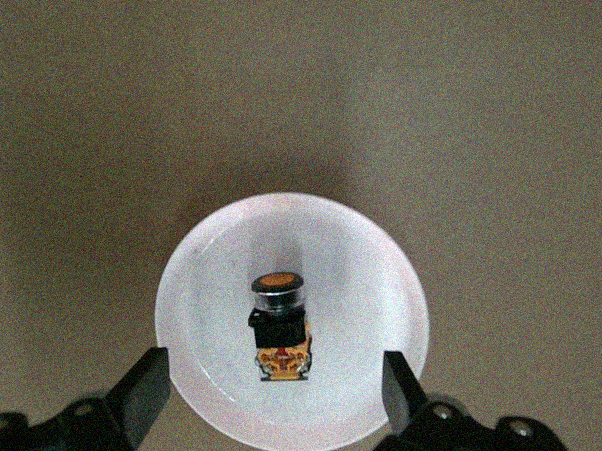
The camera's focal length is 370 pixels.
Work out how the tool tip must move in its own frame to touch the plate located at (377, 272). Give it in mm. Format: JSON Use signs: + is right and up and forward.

{"right_mm": 62, "up_mm": 20, "forward_mm": 84}

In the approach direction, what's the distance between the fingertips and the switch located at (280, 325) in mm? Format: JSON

{"estimate_mm": 67}

